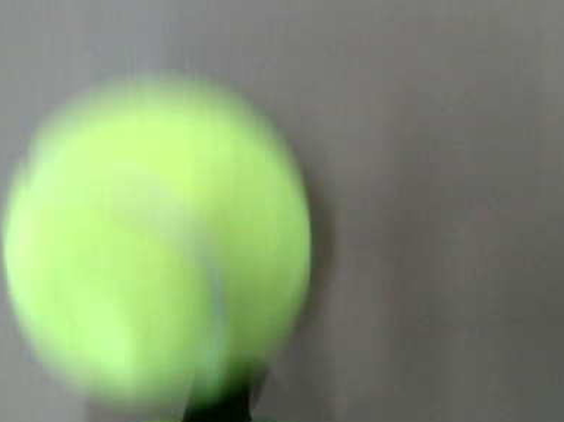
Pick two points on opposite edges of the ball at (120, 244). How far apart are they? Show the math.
Actual size ~ 8.3 cm
Endpoints: (3, 256), (308, 226)
Size in the image = sqrt((308 - 3)**2 + (256 - 226)**2) = 306 px
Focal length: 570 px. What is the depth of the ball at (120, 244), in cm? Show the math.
Distance from the camera = focal length * actual size / size in the image = 570 * 8.3 / 306 = 15.5 cm
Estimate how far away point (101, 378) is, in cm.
14.5
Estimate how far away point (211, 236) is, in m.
0.15
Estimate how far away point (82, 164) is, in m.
0.15
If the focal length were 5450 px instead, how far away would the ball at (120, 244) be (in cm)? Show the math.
Distance from the camera = focal length * actual size / size in the image = 5450 * 8.3 / 306 = 147.8 cm
